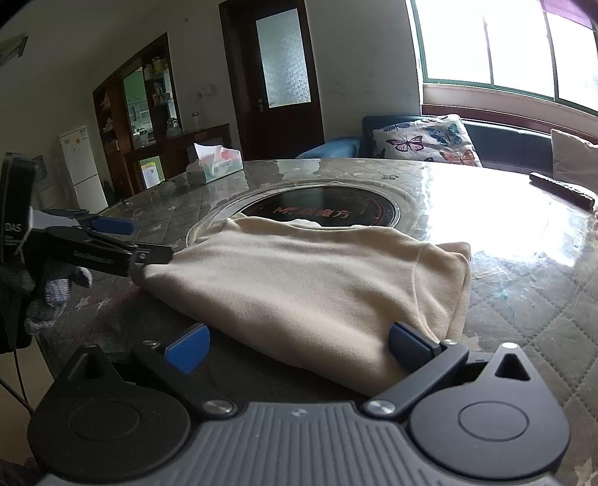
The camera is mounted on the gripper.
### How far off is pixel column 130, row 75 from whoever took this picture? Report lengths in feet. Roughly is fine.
10 feet

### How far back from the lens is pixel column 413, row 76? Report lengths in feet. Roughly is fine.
5 feet

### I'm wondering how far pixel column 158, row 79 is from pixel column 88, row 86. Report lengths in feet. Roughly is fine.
7 feet

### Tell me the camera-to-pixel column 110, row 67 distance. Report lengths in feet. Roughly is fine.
9 feet

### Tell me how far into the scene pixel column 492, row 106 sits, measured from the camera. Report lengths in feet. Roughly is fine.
6 feet

